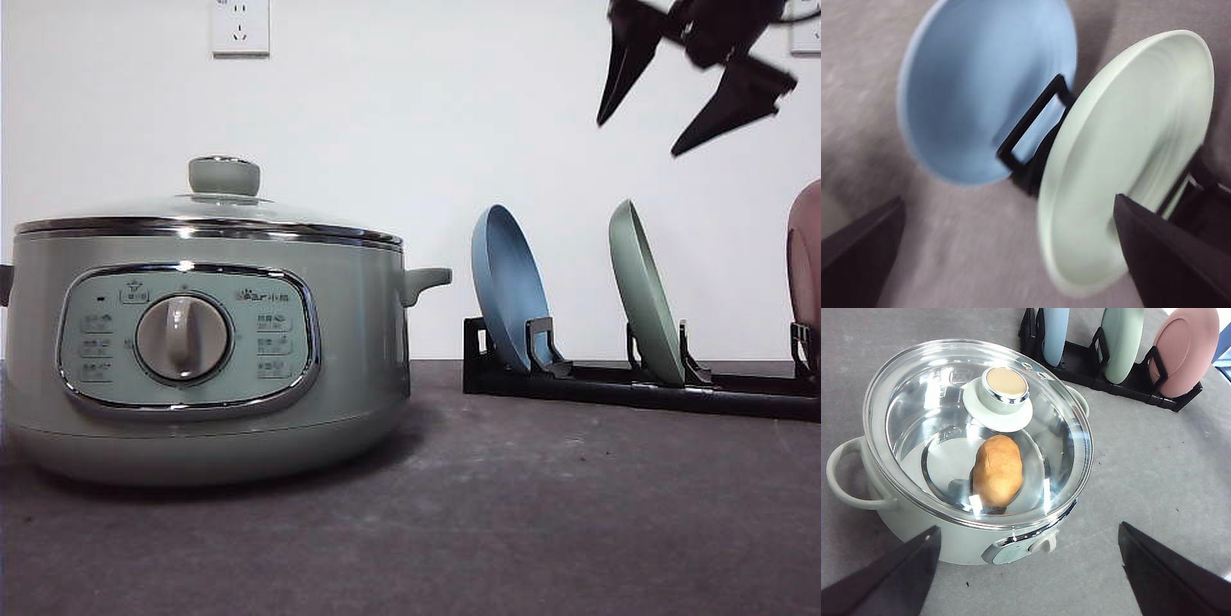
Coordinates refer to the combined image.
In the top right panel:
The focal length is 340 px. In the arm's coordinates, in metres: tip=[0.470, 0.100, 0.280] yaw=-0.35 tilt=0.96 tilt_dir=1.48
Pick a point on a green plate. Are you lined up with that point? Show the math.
Green plate: at (1124, 172)
Going straight down, the gripper lands at: (1079, 270)
Offset right in the picture ≈ 0.042 m
Offset up in the picture ≈ 0.078 m
Picture right, in the arm's axes = (cos(yaw), sin(yaw)) = (cos(-0.35), sin(-0.35)) = (0.939, -0.343)
Picture up, in the arm's axes = (-sin(yaw), cos(yaw)) = (0.343, 0.939)
Move = offset right × picture right + offset up × picture up = 0.042 × (0.939, -0.343) + 0.078 × (0.343, 0.939) = (0.066, 0.059) m
Goal = tip + move = (0.470, 0.100) + (0.066, 0.059) = (0.536, 0.159) m
Length of the move = √(0.066² + 0.059²) = 0.089 m
Lined up (within 0.02 m)? 0.089 ≥ 0.02, so no
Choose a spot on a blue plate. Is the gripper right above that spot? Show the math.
Blue plate: at (988, 72)
Going straight down, the gripper lands at: (1079, 270)
Offset right in the picture ≈ -0.067 m
Offset up in the picture ≈ 0.178 m
Picture right, in the arm's axes = (cos(yaw), sin(yaw)) = (cos(-0.35), sin(-0.35)) = (0.939, -0.343)
Picture up, in the arm's axes = (-sin(yaw), cos(yaw)) = (0.343, 0.939)
Move = offset right × picture right + offset up × picture up = -0.067 × (0.939, -0.343) + 0.178 × (0.343, 0.939) = (-0.002, 0.190) m
Goal = tip + move = (0.470, 0.100) + (-0.002, 0.190) = (0.468, 0.290) m
Length of the move = √((-0.002)² + 0.190²) = 0.190 m
Lined up (within 0.02 m)? 0.190 ≥ 0.02, so no
